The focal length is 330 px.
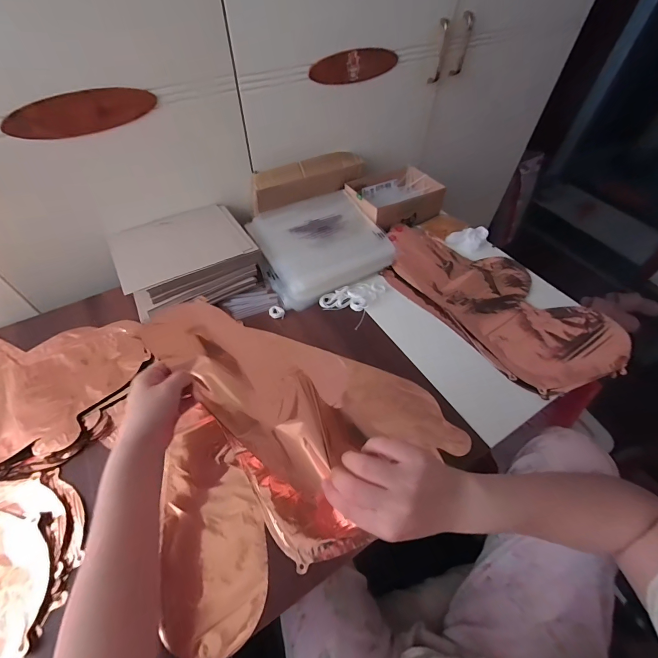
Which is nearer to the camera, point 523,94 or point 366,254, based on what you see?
point 366,254

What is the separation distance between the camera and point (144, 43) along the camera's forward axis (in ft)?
1.634

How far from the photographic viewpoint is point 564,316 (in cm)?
59.2

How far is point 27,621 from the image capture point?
317 millimetres

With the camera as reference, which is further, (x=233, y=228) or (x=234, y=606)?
(x=233, y=228)

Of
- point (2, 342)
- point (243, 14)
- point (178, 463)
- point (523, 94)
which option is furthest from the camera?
point (523, 94)

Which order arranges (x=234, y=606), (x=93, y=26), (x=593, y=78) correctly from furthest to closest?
(x=593, y=78) > (x=93, y=26) > (x=234, y=606)

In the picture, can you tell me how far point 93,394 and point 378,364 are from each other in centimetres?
41.6

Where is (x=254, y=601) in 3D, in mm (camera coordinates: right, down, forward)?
(-77, 282, 338)

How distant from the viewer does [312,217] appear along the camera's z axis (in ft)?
2.160

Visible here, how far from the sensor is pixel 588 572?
399 mm

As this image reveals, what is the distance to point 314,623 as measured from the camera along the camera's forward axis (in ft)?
1.491

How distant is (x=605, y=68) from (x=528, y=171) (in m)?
0.565

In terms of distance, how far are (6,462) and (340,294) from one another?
0.513 metres

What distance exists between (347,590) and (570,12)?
134.2 centimetres

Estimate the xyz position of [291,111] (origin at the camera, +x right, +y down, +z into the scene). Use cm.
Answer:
(-7.0, -40.1, 60.4)

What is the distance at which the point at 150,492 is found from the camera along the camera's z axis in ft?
1.084

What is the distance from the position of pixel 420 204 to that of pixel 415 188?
85 mm

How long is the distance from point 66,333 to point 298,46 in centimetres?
75.6

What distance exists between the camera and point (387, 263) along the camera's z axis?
2.097 ft

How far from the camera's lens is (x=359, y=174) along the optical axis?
27.99 inches

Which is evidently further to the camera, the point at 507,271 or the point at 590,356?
the point at 507,271

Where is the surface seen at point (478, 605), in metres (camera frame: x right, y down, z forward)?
(0.213, 0.392, 0.464)
